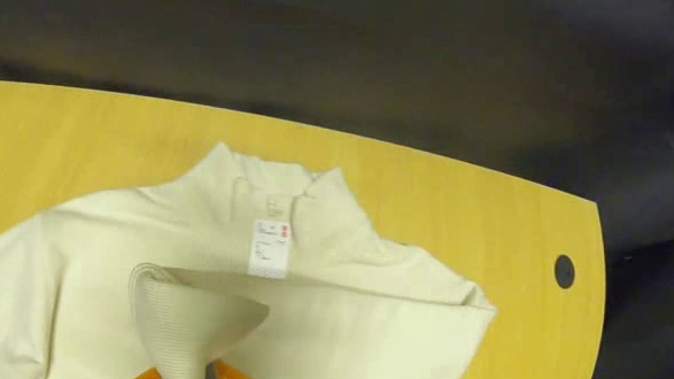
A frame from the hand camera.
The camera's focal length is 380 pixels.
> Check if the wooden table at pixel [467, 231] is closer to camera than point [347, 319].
no
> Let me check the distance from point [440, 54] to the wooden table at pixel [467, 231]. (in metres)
~0.237 metres
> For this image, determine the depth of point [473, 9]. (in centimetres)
~29.9 centimetres
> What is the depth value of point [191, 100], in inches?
~17.1 inches
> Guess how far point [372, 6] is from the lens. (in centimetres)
~30.6 centimetres
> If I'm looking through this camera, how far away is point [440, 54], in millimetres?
~359 millimetres
